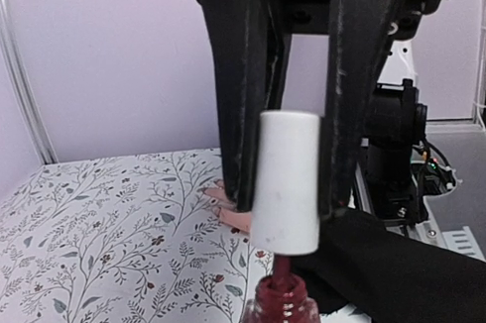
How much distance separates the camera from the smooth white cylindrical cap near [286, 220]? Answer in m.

0.070m

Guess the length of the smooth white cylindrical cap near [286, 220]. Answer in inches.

1.2in

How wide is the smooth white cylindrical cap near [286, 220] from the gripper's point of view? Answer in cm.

1.3cm

